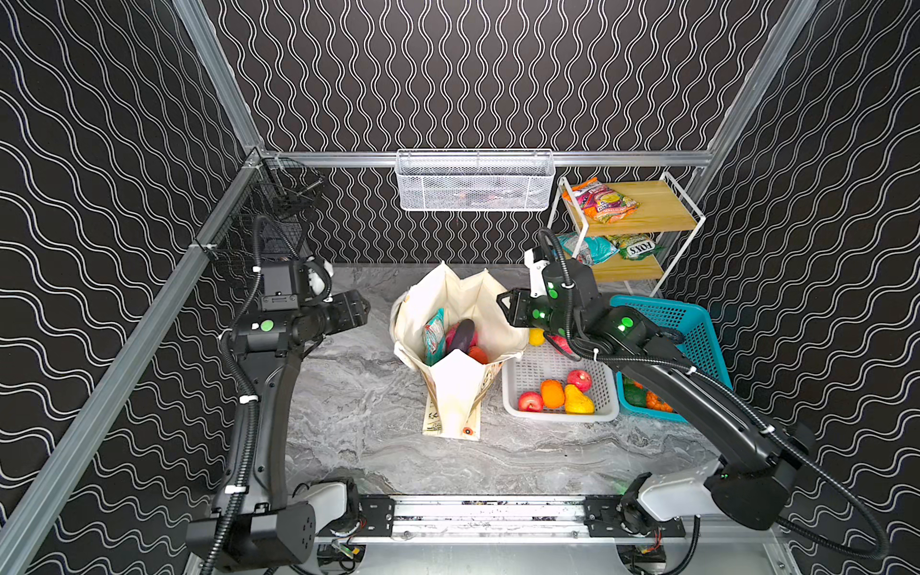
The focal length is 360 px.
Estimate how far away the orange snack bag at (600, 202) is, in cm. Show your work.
Edges: (573, 187), (627, 216)
True span ≈ 14.9 cm
Span in the image = √((627 - 573)² + (216 - 187)²) = 61 px
Depth = focal length × true span / span in the image = 360 × 14.9 / 61 = 87.9 cm
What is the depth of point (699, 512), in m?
0.545
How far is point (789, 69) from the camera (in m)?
0.749
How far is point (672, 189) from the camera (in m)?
0.925
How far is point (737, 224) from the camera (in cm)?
87.3
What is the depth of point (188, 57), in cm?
72.2
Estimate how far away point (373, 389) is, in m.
0.946
